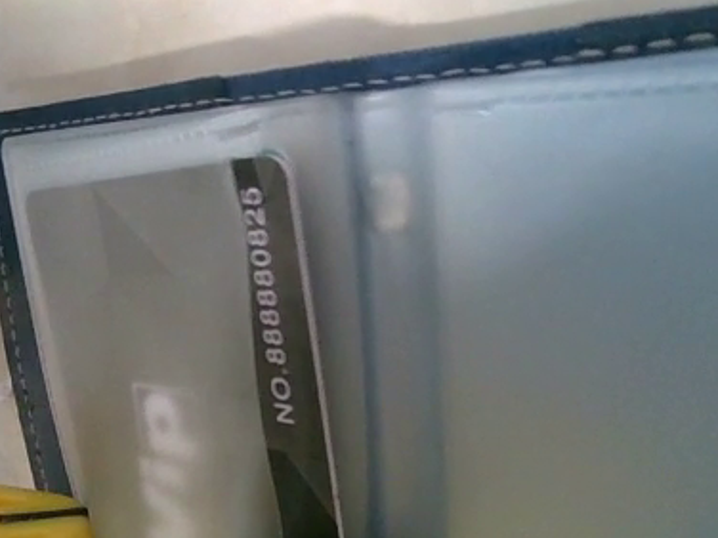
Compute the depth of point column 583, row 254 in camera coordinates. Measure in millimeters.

77 millimeters

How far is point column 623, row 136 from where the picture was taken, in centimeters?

7.4 centimeters

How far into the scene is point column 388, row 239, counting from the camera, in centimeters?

8.7 centimeters

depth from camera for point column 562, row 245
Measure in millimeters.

78 millimeters

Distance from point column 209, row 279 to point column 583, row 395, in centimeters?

5.1 centimeters

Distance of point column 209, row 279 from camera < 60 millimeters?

no

